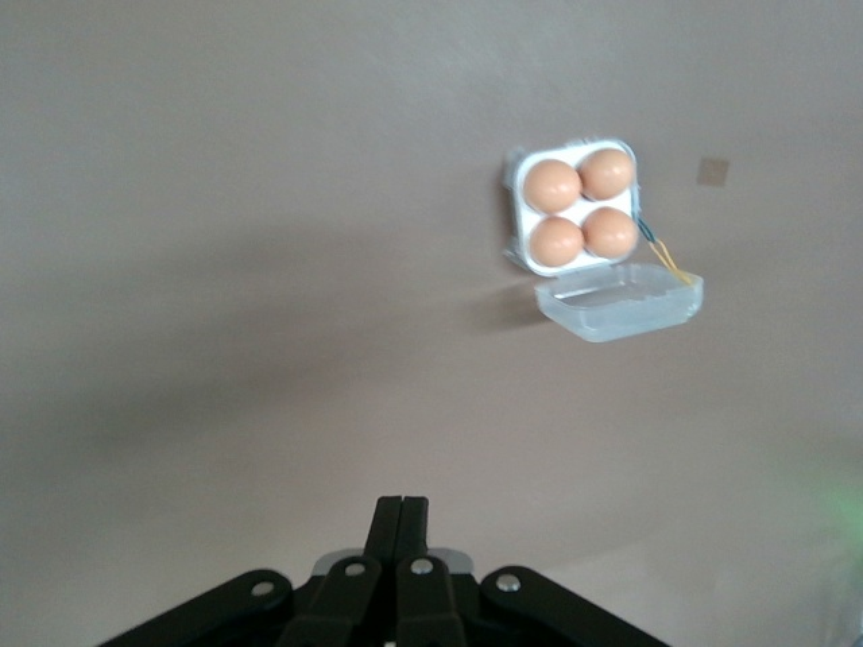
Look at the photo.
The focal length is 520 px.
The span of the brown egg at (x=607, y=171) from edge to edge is 4 centimeters.
